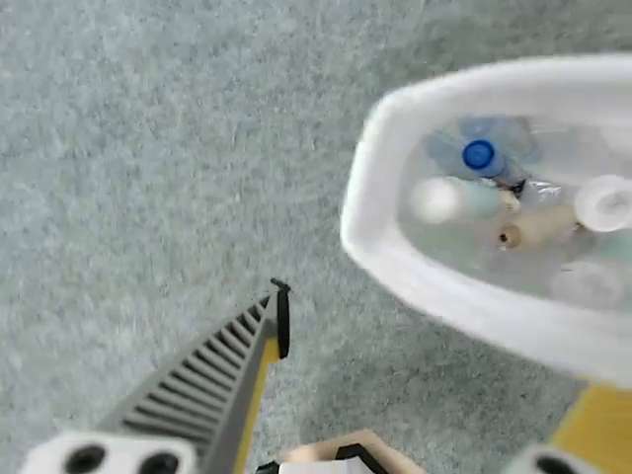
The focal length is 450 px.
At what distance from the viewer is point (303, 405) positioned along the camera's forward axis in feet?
0.894

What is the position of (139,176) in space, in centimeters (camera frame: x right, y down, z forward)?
(-9.5, -3.2, 25.9)

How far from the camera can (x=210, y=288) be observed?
26.5cm

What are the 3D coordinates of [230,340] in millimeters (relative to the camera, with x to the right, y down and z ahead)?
(-18, 26, 107)

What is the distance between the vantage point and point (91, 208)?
0.858 ft

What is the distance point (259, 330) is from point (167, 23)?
20.6cm

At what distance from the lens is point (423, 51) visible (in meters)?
0.247

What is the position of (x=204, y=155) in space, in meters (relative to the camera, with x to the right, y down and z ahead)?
(-0.057, -0.044, 0.256)

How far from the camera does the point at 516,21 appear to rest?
24.4 cm

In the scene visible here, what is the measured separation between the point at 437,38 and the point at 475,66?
2.6 cm

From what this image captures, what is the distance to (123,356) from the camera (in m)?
0.271

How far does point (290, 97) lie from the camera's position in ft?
0.826

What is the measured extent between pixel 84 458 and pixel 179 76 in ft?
0.729

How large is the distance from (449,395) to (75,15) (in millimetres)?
306

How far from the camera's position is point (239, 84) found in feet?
0.825

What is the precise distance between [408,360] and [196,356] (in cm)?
19.5

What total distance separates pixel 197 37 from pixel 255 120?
5.5cm

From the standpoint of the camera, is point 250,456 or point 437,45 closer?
point 437,45

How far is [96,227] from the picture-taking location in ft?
0.862

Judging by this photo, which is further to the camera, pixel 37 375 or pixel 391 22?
pixel 37 375
